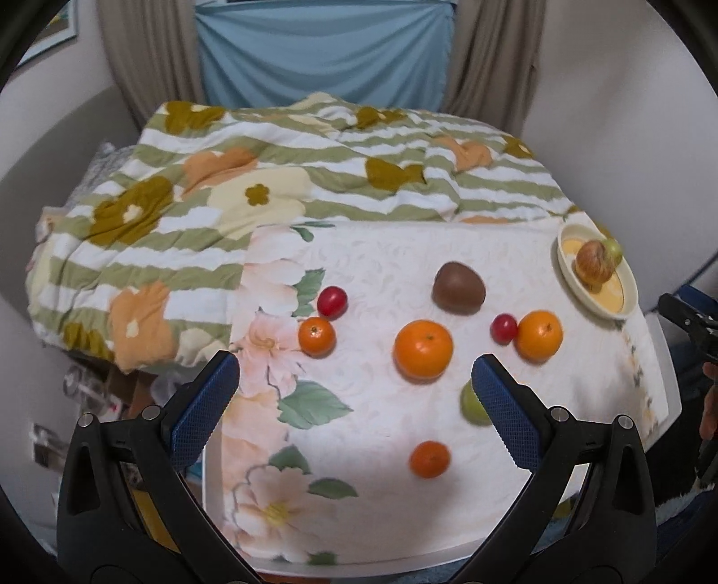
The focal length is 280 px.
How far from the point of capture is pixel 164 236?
624 millimetres

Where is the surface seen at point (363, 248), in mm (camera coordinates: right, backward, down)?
(8, -362, -35)

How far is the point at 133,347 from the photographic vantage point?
0.451 meters

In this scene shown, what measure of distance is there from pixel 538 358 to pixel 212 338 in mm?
547

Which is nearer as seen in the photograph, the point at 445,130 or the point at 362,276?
the point at 362,276

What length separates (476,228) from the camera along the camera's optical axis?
40.1 centimetres

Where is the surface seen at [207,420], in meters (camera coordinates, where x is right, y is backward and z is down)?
(-0.050, -0.074, 0.049)

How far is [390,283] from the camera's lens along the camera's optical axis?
33.0cm

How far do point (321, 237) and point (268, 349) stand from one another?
0.554 feet

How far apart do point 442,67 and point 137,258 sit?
1.611 meters

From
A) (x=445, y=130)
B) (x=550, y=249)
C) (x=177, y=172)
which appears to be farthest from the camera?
(x=445, y=130)

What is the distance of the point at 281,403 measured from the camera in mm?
241

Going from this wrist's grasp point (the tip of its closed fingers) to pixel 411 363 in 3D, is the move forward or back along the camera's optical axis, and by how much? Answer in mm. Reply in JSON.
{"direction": "forward", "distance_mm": 108}

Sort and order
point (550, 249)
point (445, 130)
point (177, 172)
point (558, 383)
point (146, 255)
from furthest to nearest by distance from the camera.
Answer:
point (445, 130), point (177, 172), point (146, 255), point (550, 249), point (558, 383)

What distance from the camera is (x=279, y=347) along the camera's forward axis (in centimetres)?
27.6

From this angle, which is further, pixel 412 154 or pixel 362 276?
pixel 412 154

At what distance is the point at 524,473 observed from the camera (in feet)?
0.627

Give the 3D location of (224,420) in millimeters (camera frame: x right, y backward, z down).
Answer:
(-130, -222, 143)

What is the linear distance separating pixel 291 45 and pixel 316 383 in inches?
58.91

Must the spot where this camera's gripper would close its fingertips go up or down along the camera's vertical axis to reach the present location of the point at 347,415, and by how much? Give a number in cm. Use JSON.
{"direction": "down", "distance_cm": 9.8}

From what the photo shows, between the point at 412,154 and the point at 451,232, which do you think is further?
the point at 412,154

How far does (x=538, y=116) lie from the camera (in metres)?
1.004

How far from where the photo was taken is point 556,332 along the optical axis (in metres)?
0.242

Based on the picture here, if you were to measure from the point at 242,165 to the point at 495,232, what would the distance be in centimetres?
73.4

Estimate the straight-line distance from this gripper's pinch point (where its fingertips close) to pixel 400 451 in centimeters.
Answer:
16.0

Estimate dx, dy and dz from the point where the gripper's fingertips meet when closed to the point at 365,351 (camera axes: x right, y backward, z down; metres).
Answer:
(0.009, -0.147, 0.045)

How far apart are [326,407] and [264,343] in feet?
0.310
